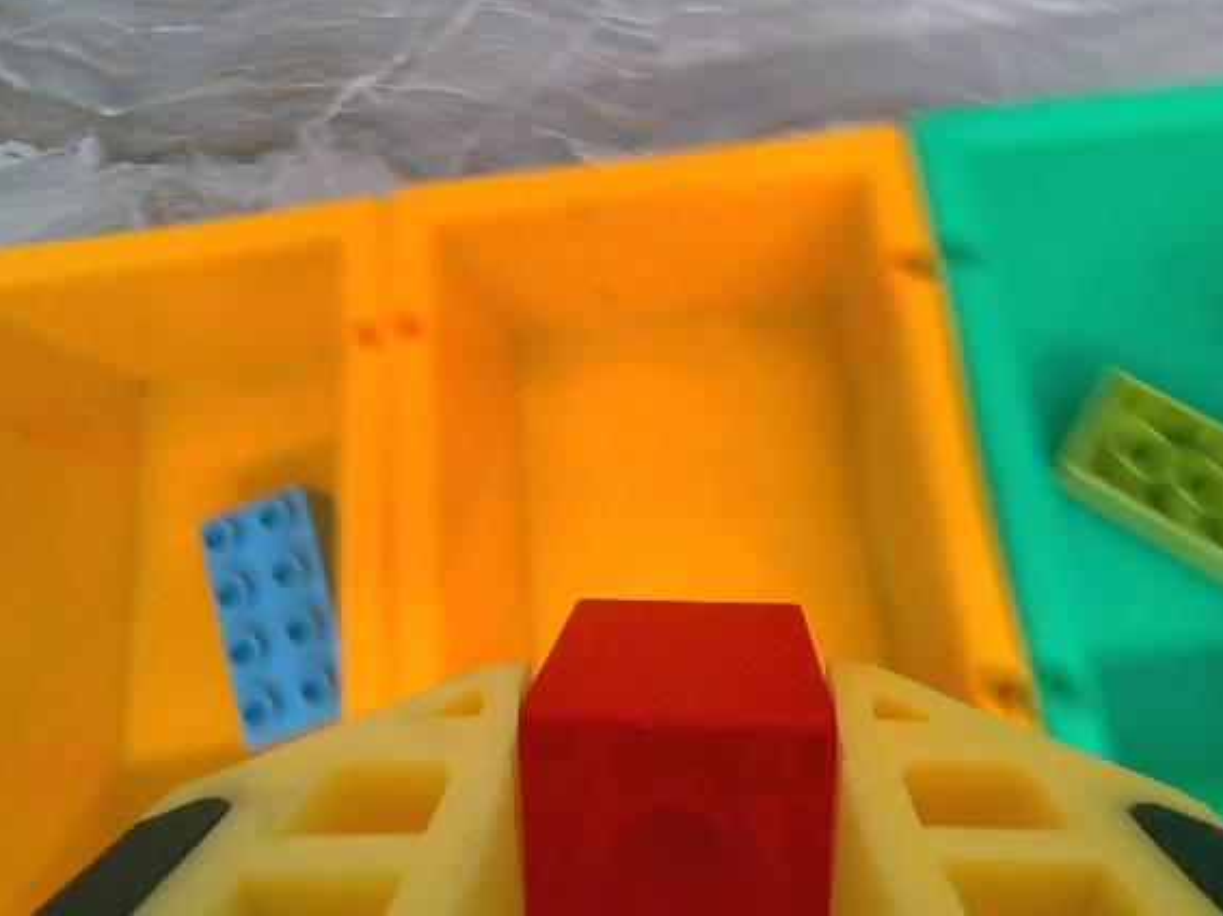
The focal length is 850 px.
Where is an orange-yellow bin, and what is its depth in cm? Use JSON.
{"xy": [679, 381], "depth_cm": 25.7}
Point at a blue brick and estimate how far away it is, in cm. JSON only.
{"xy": [266, 569], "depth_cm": 23.0}
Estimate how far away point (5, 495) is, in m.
0.210
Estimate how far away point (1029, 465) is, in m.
0.167
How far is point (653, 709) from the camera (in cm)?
7.5
